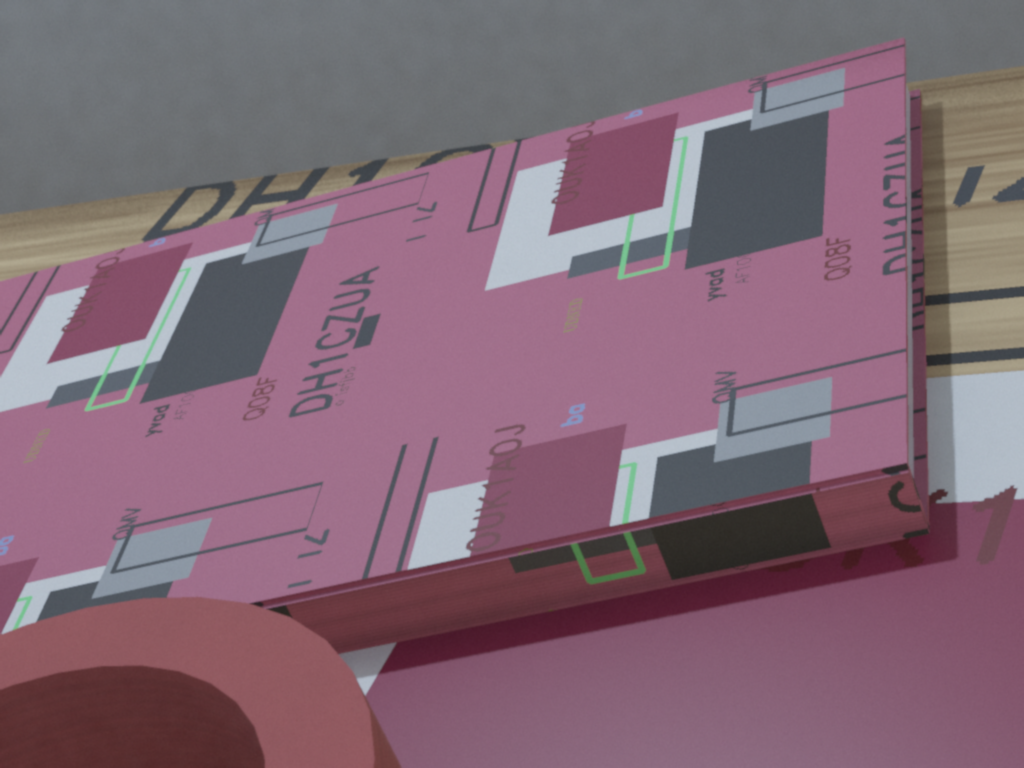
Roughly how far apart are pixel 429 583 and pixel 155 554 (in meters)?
0.056

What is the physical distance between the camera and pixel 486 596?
1.175ft

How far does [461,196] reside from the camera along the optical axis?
1.518 feet

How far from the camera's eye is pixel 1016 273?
390 millimetres

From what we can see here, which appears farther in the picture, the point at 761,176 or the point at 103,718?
the point at 761,176

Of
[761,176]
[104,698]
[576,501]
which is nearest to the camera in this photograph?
[104,698]

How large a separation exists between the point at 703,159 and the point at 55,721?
18.5cm

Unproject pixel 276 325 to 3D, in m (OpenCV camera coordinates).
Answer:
(-0.045, -0.011, 0.445)

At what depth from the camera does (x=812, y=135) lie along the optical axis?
0.430 m

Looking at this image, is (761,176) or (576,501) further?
(761,176)

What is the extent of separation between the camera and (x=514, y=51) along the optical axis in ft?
2.519

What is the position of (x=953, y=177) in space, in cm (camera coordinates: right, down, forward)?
(8.0, -3.8, 42.4)

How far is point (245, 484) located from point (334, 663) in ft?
0.398

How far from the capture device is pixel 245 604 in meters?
0.298

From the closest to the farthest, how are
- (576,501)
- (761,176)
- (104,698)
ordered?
(104,698)
(576,501)
(761,176)

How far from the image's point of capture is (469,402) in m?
0.394

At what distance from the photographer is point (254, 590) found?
1.211 ft

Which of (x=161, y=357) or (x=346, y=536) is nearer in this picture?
(x=346, y=536)

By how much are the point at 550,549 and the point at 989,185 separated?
4.72 inches

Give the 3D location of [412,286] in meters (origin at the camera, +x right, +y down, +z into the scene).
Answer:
(-0.019, -0.018, 0.438)

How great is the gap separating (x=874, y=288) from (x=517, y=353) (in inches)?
2.50

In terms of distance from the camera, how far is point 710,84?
2.452 feet

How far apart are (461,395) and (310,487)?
3.0 cm
